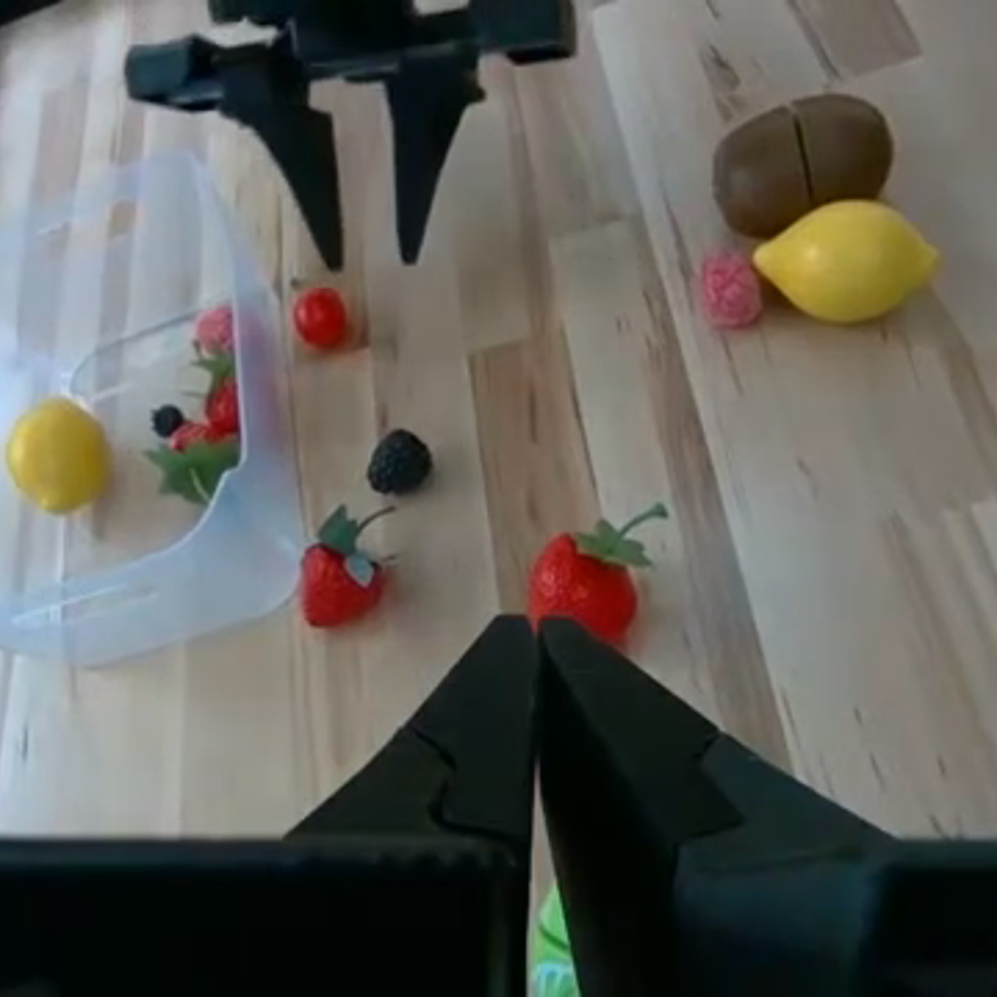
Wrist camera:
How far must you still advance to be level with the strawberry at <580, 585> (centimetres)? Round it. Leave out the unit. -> 17
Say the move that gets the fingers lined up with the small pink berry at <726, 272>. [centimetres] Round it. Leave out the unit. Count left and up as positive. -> (-9, +2)
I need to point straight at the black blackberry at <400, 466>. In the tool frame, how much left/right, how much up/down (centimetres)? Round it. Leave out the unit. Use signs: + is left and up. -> (+4, -5)
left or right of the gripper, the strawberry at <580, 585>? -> right
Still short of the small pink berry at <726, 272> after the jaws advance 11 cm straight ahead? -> yep
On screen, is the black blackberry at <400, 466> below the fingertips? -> nope
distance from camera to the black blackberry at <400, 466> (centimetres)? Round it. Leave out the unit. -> 35
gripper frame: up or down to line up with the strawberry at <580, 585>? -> down
